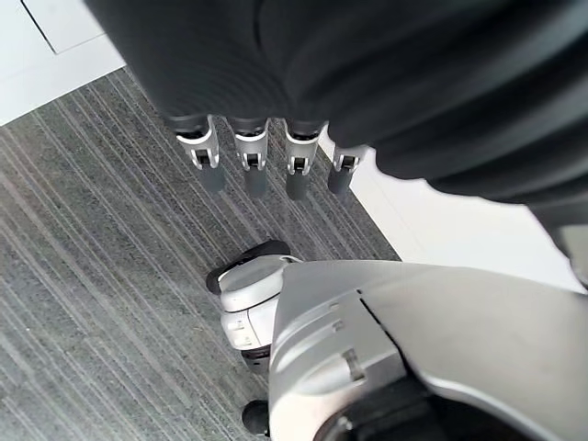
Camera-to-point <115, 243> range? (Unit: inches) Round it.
22 in
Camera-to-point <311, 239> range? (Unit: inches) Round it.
26 in
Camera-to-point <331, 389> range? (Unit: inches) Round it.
3 in
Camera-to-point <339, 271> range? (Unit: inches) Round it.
6 in
